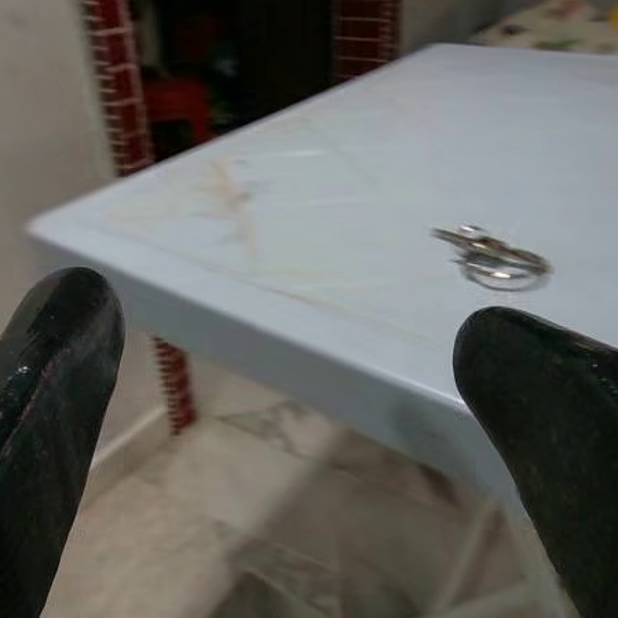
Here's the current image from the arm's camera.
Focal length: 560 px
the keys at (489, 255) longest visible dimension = 71mm
